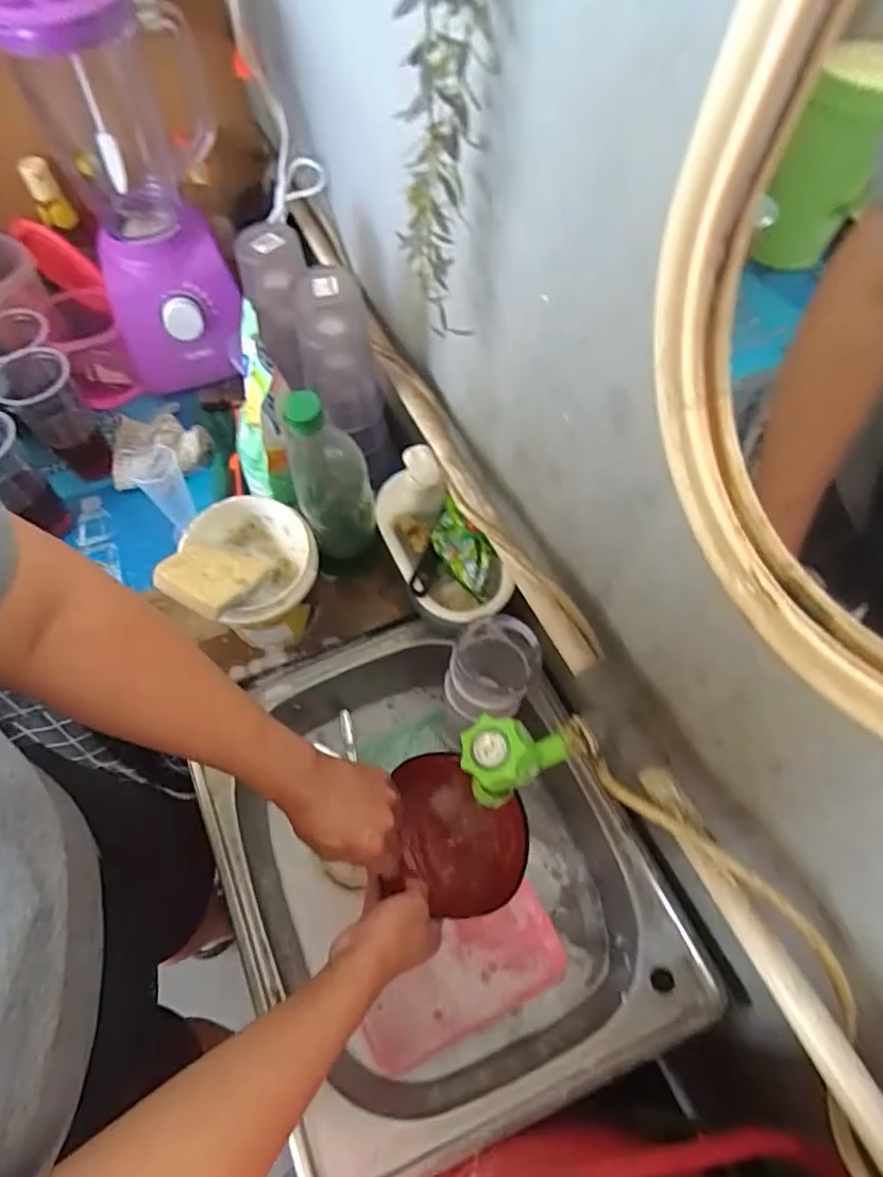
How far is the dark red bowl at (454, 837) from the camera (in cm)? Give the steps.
Endpoints: (454, 754), (454, 920)
Actual size ~ 16.6 cm
Apparent size = 920 - 754 = 166 px
Focal length ~ 600 px
Distance = focal length * actual size / apparent size = 600 * 16.6 / 166 = 60.0 cm
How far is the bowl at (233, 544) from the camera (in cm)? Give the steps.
Endpoints: (154, 569), (318, 568)
Actual size ~ 16.4 cm
Apparent size = sqrt((318 - 154)**2 + (569 - 568)**2) = 164 px
Distance = focal length * actual size / apparent size = 600 * 16.4 / 164 = 60.0 cm
